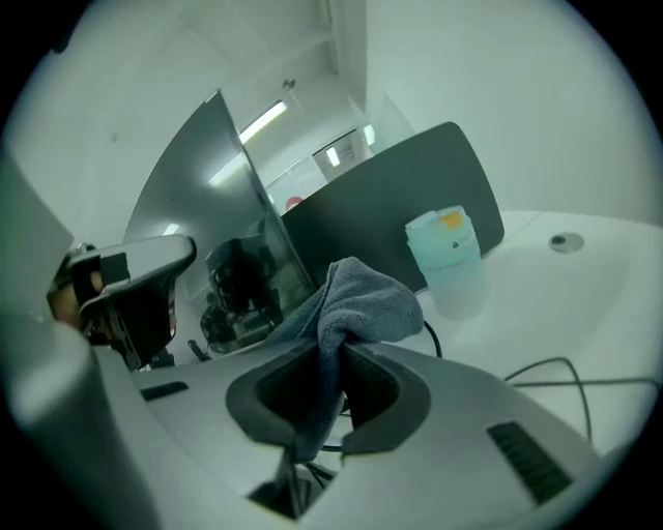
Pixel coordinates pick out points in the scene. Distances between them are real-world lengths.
| Euclidean the spot at pixel x=288, y=197–the spot at pixel x=253, y=133 | 3.9 ft |
| Euclidean the spot at pixel x=343, y=153–the spot at pixel x=313, y=183 | 2.8 ft |
| Euclidean the spot at pixel x=277, y=177–the spot at pixel x=277, y=193 | 0.9 ft |
| depth of the spot at pixel x=277, y=193 | 8.7 ft |
| measured depth of the spot at pixel x=253, y=133 | 5.7 ft |
| the spot at pixel x=343, y=153 observed depth | 8.3 ft |
| the spot at pixel x=266, y=165 range from camera | 8.4 ft |
